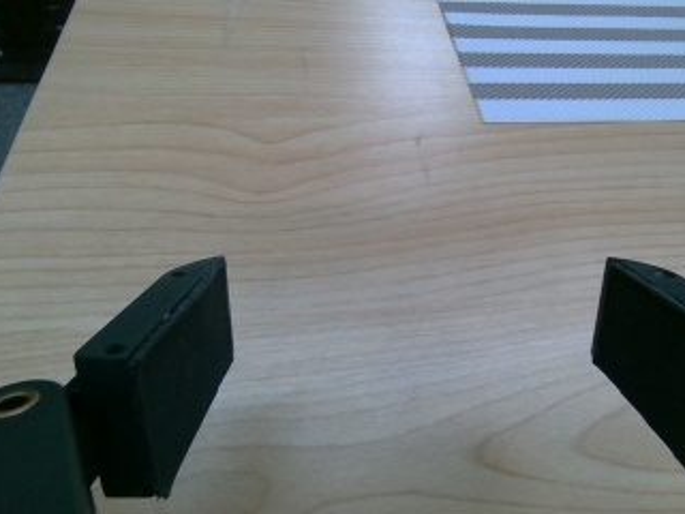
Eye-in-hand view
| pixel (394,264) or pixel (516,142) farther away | pixel (516,142) |
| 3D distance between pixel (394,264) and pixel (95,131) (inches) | 4.8 |
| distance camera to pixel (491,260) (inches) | 5.9 |
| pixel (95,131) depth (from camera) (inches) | 7.0 |
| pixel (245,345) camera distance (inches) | 5.2 |
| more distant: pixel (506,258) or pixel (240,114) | pixel (240,114) |
